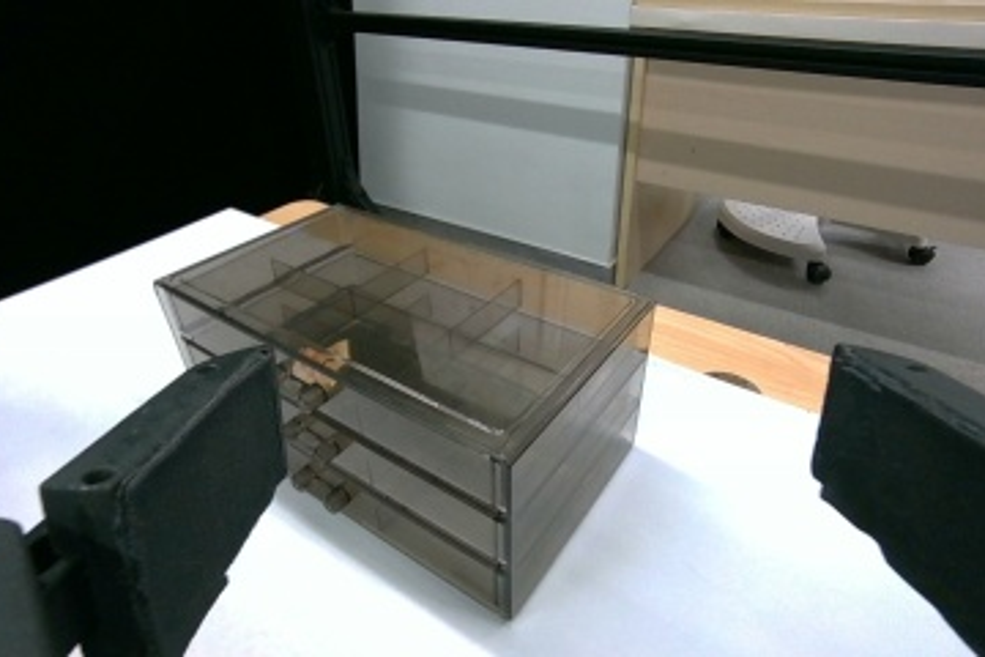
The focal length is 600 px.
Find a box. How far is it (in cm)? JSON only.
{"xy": [419, 444], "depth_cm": 24.0}
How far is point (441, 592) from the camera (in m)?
0.278
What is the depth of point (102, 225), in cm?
112.2
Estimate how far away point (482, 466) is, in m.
0.220
